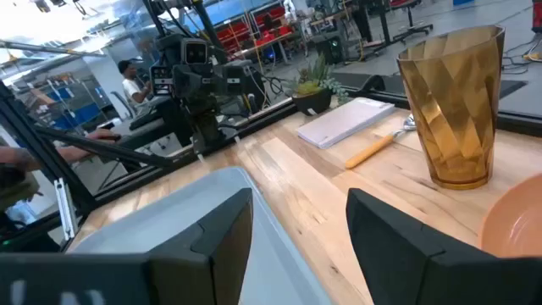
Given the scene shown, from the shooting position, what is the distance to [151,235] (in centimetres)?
47.7

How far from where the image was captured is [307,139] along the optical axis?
57.4 cm

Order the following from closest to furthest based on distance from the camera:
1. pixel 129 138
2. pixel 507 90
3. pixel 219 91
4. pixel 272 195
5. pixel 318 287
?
pixel 318 287, pixel 272 195, pixel 219 91, pixel 129 138, pixel 507 90

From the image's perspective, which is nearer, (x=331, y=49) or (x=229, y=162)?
(x=229, y=162)

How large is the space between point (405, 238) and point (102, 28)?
5.370 metres

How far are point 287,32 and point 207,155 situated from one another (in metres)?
4.472

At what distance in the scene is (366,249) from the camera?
8.6cm

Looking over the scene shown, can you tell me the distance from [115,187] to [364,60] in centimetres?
419.3

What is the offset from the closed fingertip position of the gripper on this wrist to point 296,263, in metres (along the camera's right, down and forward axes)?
(0.013, 0.095, 0.174)

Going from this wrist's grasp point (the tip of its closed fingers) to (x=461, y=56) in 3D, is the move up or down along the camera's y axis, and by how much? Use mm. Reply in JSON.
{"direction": "up", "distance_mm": 105}

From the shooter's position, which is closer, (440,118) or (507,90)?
(440,118)

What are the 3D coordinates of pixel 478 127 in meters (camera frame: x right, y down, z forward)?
(0.205, -0.027, 0.272)

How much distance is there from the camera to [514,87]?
2117 millimetres

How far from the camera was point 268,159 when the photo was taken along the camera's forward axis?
57.3cm

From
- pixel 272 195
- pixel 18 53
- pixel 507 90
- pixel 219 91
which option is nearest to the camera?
pixel 272 195

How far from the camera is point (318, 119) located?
0.632 metres

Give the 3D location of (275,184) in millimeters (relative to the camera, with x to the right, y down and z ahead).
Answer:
(4, 52, 477)

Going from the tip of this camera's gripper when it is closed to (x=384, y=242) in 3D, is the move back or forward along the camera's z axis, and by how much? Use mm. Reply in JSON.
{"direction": "back", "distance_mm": 34}

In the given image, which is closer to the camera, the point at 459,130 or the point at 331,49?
the point at 459,130

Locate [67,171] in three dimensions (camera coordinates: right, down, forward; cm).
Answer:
(-50.3, 4.2, 66.4)

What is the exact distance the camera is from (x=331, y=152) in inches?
19.64

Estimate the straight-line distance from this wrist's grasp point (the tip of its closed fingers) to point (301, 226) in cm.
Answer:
26.4

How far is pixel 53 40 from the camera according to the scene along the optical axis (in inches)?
159.98

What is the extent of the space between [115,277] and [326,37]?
16.770 feet

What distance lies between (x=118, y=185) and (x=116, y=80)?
14.751 ft

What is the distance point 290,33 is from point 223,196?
4.712 meters

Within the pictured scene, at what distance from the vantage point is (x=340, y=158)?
1.554 feet
